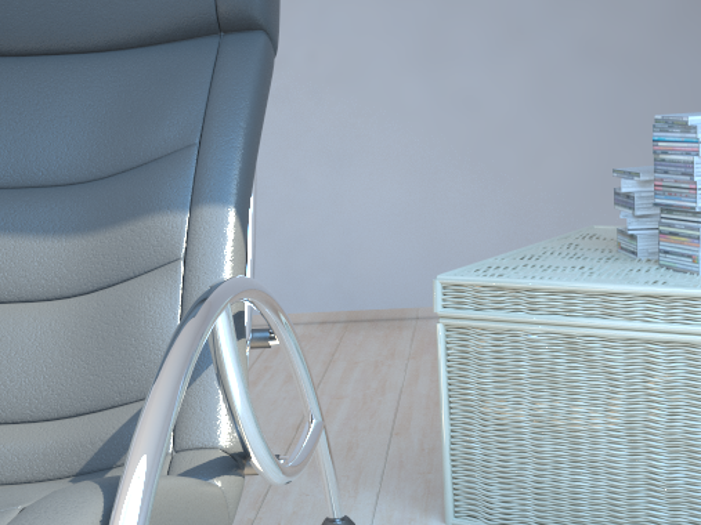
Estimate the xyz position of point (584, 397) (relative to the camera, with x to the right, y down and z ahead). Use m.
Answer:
(0.43, 0.25, 2.24)

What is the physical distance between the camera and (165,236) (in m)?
1.83

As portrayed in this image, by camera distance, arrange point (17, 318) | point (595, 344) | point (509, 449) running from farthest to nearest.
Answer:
point (509, 449)
point (595, 344)
point (17, 318)

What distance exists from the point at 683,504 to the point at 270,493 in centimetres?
96

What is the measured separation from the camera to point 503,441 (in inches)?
92.8

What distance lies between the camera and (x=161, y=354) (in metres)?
1.75

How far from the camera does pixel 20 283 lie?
1872 millimetres

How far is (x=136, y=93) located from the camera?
200 cm

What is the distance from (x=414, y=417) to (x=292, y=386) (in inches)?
21.6

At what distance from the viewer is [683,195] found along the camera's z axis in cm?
223

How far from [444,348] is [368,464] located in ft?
1.92

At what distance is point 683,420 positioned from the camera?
2.12 meters

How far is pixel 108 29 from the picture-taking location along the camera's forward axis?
2.06 metres

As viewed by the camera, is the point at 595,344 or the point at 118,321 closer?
the point at 118,321

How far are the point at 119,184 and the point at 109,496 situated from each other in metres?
0.87

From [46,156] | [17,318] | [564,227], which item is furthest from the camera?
[564,227]

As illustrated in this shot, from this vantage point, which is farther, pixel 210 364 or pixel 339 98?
pixel 339 98

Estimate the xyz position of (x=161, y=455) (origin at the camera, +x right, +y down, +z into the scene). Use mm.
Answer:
(-169, 173, 1119)

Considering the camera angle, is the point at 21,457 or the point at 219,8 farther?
the point at 219,8

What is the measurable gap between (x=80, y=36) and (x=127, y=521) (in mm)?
1204

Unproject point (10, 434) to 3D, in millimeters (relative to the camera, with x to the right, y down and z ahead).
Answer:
(-467, 239, 1746)

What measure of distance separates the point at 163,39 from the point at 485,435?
0.96 meters

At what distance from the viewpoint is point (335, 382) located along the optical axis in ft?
12.1
